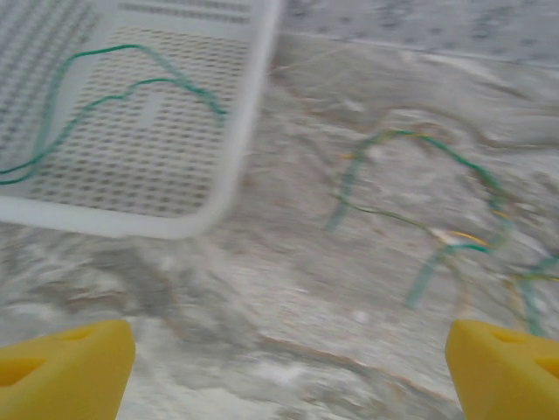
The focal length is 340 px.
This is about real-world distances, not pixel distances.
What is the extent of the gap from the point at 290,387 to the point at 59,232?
25.1cm

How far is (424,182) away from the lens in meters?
0.352

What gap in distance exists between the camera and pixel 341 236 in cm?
32.4

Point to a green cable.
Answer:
[113,88]

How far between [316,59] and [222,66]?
117 millimetres

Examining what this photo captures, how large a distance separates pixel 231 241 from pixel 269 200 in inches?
2.16

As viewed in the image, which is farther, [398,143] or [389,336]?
[398,143]

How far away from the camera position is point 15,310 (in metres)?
0.288

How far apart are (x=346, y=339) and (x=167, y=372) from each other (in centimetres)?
14.7

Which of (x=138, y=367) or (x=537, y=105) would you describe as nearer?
(x=138, y=367)

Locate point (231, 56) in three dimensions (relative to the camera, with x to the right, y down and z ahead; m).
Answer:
(-0.064, -0.187, 0.414)

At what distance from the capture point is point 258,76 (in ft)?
0.872

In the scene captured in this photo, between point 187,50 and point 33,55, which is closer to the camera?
point 33,55

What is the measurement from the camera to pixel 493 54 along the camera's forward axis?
44.4 centimetres

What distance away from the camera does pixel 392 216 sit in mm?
334

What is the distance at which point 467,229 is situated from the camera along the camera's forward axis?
33.0 cm

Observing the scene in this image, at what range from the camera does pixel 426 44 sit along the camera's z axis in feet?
1.469

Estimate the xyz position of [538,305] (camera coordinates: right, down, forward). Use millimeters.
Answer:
(226, 84, 300)
